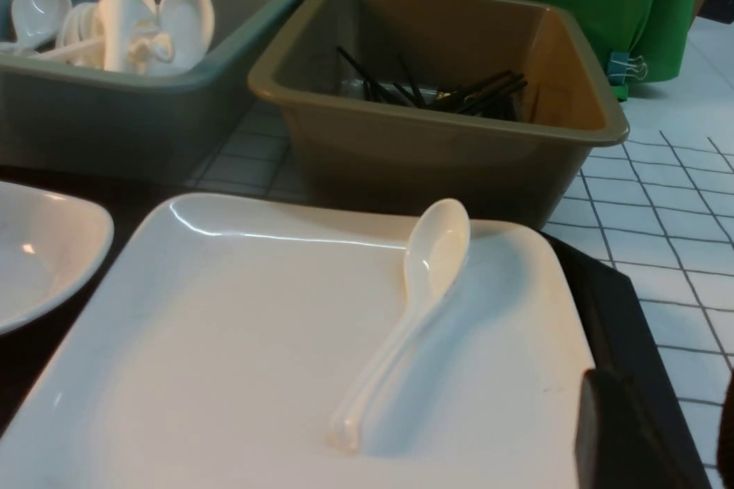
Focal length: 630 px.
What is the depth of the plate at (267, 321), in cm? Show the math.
Real size: about 24.4 cm
Edge pixels: (63, 341), (587, 341)
Size in the image = 587 - 63 = 524 px
Depth = focal length * real size / size in the image = 630 * 24.4 / 524 = 29.3 cm
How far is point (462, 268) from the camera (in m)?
0.363
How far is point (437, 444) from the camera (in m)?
0.273
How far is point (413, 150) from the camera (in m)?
0.384
